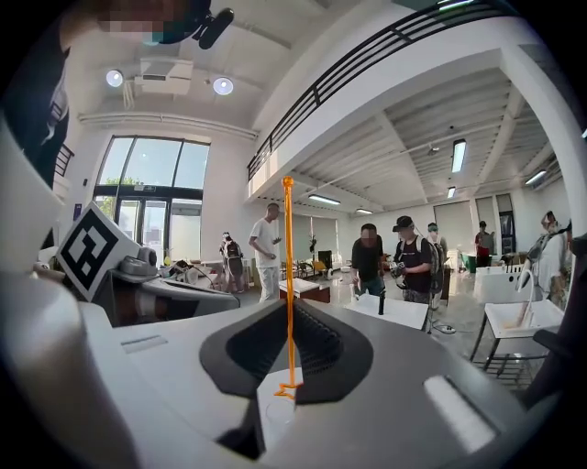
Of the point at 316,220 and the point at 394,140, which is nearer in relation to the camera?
the point at 394,140

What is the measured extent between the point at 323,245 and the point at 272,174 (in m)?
3.78

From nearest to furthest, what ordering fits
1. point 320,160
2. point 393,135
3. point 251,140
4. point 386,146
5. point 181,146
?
point 393,135, point 386,146, point 320,160, point 181,146, point 251,140

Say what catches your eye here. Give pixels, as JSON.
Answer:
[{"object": "stick", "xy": [287, 275]}]

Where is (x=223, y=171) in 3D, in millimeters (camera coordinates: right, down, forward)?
(-2110, -1855, 3730)

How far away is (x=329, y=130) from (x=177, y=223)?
4.12m

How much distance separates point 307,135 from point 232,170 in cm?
315.5

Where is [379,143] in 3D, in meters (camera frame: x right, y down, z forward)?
(1.332, -1.389, 1.716)

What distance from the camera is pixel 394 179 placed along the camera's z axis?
112.49 inches

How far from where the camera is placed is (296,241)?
4.87m

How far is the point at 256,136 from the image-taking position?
4.01 m

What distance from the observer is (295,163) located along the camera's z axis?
6.562 ft

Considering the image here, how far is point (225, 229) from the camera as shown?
3.71 meters

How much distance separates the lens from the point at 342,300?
9.667ft

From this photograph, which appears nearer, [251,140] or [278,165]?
[278,165]

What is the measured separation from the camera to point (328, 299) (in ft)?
6.95

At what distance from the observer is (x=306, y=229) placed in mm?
5157

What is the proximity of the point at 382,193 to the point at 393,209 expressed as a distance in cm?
142.0
